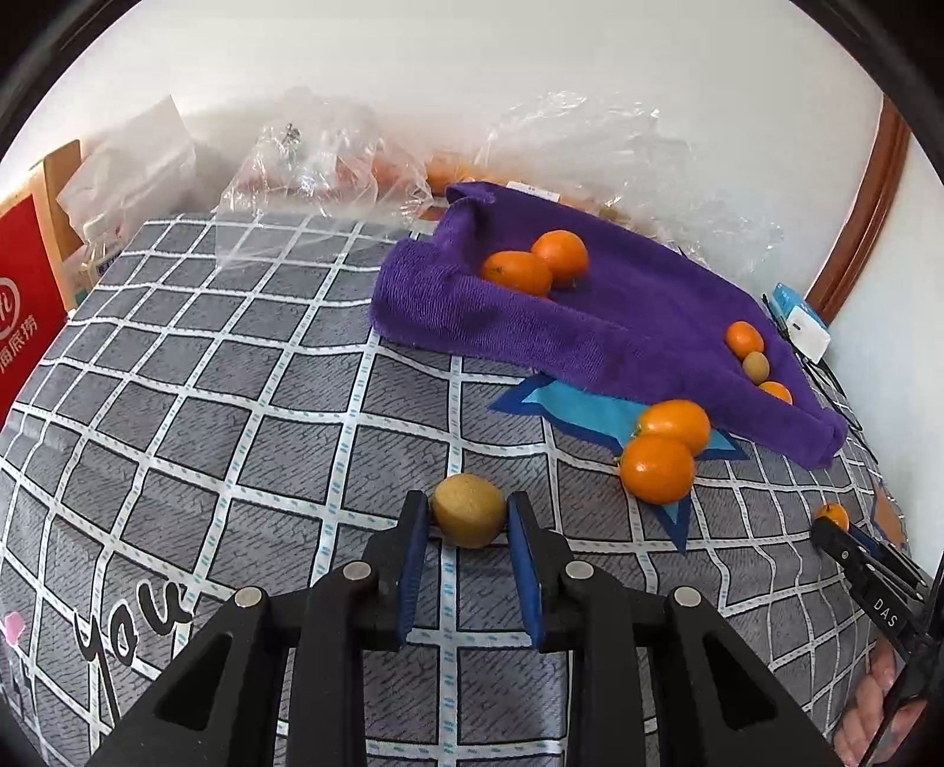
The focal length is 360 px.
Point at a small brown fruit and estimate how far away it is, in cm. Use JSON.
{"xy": [469, 510], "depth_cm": 10.9}
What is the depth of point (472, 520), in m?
0.11
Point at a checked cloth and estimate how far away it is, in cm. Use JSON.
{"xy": [248, 377], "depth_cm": 14.3}
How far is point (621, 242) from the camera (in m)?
0.30
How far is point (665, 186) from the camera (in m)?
0.34
